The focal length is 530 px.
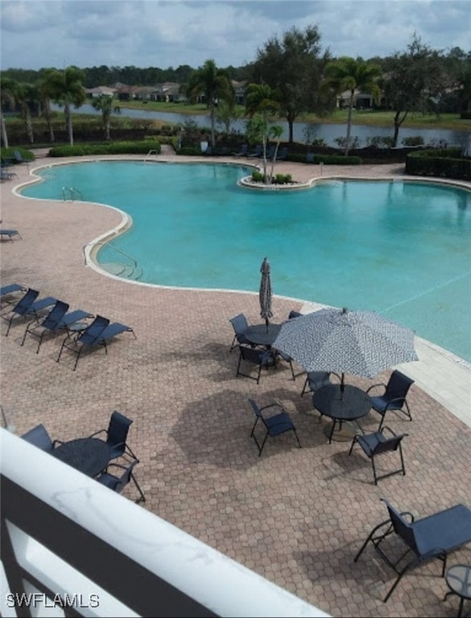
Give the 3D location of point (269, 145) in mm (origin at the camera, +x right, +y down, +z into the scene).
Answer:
(2843, -13776, 44562)

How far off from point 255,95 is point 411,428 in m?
35.1

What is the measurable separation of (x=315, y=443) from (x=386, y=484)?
1404mm

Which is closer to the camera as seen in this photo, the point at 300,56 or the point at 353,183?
the point at 353,183

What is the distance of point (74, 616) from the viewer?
133 cm

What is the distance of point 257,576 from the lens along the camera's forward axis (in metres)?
1.07

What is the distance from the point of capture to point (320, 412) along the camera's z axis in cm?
915

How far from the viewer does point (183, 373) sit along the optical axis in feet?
37.1

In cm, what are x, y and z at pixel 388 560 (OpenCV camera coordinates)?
(192, 315, 664)

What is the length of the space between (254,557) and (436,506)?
2765 millimetres

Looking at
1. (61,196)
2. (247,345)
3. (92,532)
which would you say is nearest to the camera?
(92,532)

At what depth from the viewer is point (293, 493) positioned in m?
7.83

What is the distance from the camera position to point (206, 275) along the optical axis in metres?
19.5

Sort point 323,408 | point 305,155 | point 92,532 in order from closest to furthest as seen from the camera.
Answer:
1. point 92,532
2. point 323,408
3. point 305,155

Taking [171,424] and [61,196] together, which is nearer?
[171,424]

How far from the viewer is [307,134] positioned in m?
46.4

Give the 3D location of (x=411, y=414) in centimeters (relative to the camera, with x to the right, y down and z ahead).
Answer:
(325, 194, 978)

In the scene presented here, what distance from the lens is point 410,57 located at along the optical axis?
41656 millimetres

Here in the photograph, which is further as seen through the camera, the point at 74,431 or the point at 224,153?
the point at 224,153

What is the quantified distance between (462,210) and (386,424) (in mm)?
21734

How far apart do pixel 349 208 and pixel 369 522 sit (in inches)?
928

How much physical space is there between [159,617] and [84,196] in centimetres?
3419

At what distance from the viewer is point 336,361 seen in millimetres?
8203
